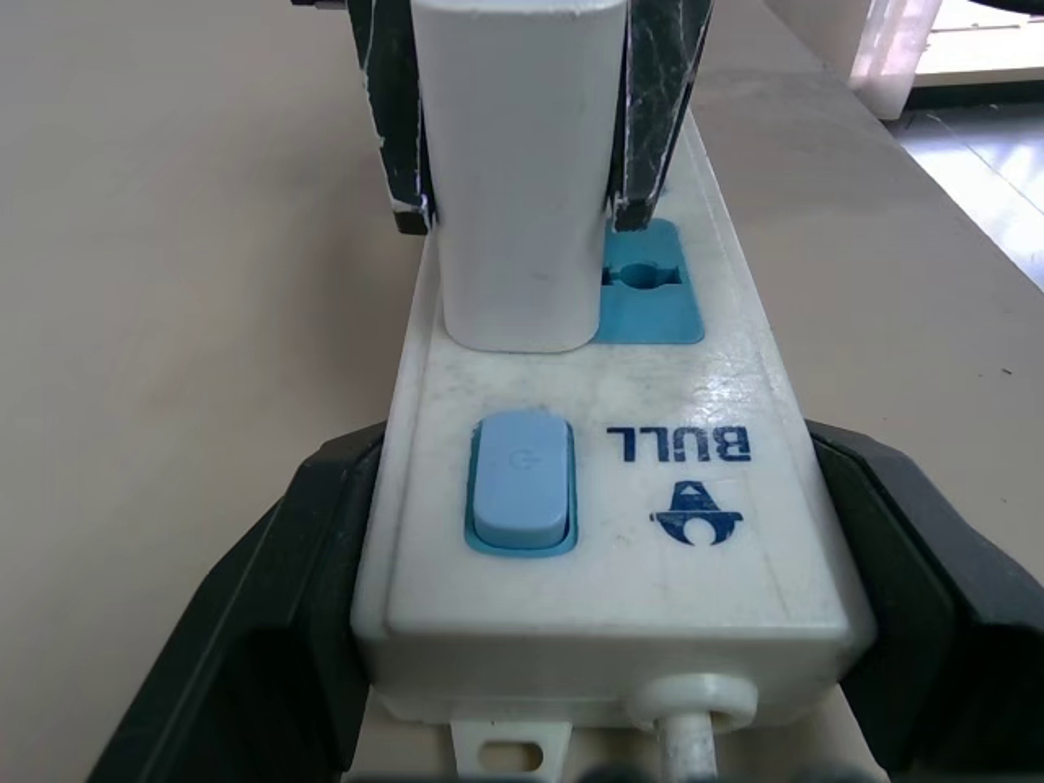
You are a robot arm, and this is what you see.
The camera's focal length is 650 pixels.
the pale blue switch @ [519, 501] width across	1.1 centimeters
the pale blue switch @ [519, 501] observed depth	7.5 centimeters
